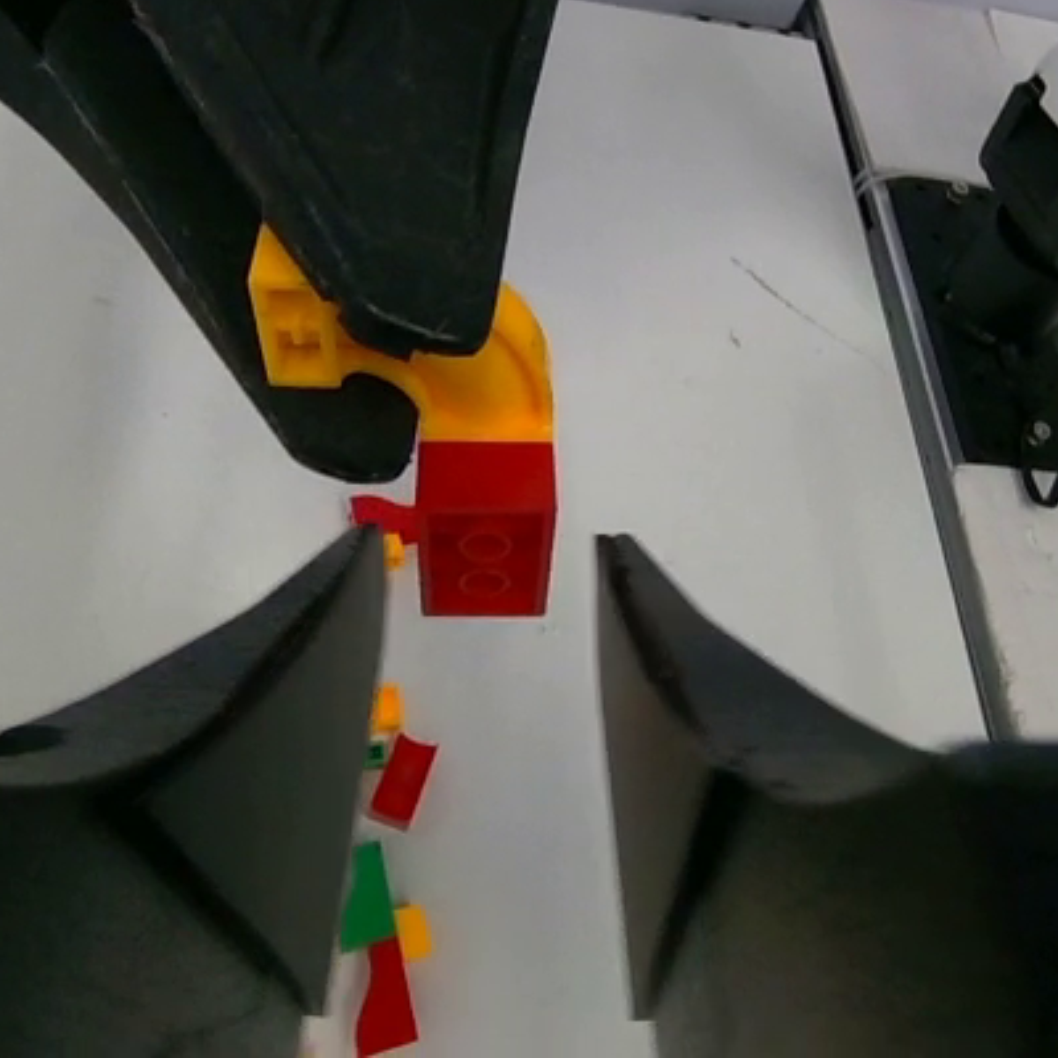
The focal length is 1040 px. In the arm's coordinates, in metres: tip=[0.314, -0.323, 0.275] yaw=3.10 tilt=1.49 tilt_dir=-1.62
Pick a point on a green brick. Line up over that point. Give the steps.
Green brick: at (368, 913)
Where the gripper would land: (487, 552)
Error right in the picture: about -0.009 m
Error up in the picture: about -0.007 m
Picture right, in the arm's axes = (cos(yaw), sin(yaw)) = (cos(3.10), sin(3.10)) = (-0.999, 0.042)
Picture up, in the arm's axes = (-sin(yaw), cos(yaw)) = (-0.042, -0.999)
Move = error right * picture right + error up * picture up = -0.009 * (-0.999, 0.042) + (-0.007) * (-0.042, -0.999) = (0.009, 0.007) m
New position = tip + move = (0.314, -0.323) + (0.009, 0.007) = (0.323, -0.316) m
Length of the move = sqrt(0.009^2 + 0.007^2) = 0.011 m
Lined up before moving (within 0.02 m)? 0.011 < 0.02, so yes
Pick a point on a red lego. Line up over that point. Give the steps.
Red lego: at (400, 792)
Where the gripper would land: (487, 552)
Error right in the picture: about -0.001 m
Error up in the picture: about 0.034 m (as if seen from straight overhead; perspective puts the point's pixel below the landing spot)
Picture right, in the arm's axes = (cos(yaw), sin(yaw)) = (cos(3.10), sin(3.10)) = (-0.999, 0.042)
Picture up, in the arm's axes = (-sin(yaw), cos(yaw)) = (-0.042, -0.999)
Move = error right * picture right + error up * picture up = -0.001 * (-0.999, 0.042) + 0.034 * (-0.042, -0.999) = (0.000, -0.034) m
New position = tip + move = (0.314, -0.323) + (0.000, -0.034) = (0.314, -0.357) m
Length of the move = sqrt(0.000^2 + (-0.034)^2) = 0.034 m
Lined up before moving (within 0.02 m)? 0.034 >= 0.02, so no
